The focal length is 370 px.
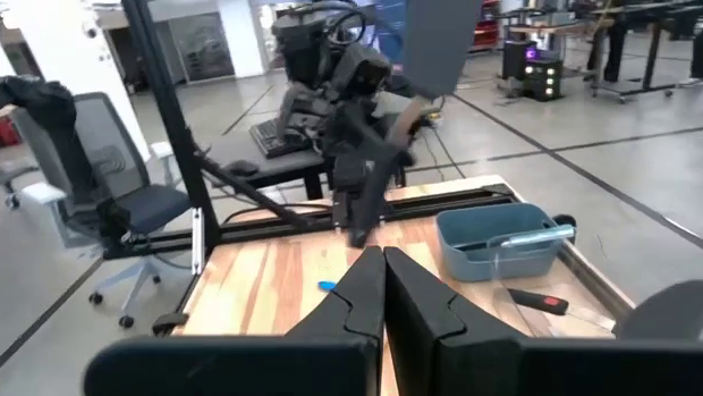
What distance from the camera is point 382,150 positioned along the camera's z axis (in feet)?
1.203

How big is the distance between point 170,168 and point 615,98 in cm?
494.5

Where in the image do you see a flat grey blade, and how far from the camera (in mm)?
(439,40), 299 mm

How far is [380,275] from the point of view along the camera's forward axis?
3.28 inches

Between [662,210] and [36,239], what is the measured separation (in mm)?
4602

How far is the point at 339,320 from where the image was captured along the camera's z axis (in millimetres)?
63

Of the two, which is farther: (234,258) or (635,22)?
(635,22)

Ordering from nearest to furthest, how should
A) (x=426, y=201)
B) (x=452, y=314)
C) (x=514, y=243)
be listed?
(x=452, y=314)
(x=514, y=243)
(x=426, y=201)

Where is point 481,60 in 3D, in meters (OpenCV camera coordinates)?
(2.247, -2.375, 6.378)

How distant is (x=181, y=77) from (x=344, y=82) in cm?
632.0

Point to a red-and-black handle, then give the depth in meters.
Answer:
[541,300], 0.545 meters

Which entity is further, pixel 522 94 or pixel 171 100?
pixel 522 94

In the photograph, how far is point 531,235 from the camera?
63.5cm

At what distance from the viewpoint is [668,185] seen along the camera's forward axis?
2.534 m

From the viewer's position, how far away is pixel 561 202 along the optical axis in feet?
8.309

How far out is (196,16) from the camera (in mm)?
5526

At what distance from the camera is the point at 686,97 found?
4075 millimetres

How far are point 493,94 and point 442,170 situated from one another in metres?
2.789

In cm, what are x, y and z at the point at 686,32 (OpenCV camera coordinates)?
(389.0, -192.2, 429.7)
